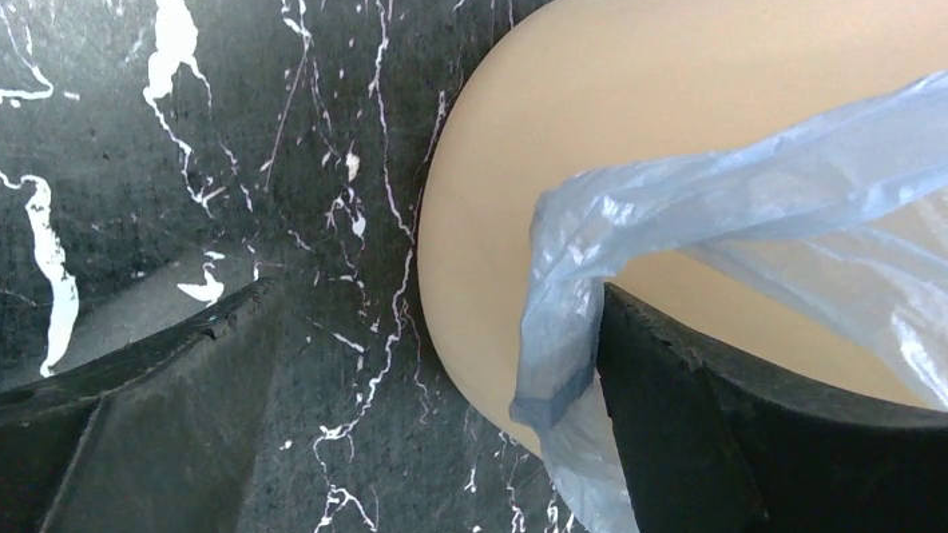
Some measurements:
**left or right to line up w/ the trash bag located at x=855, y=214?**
right

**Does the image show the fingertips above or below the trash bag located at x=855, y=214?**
below

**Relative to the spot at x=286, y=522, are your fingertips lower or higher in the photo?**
higher

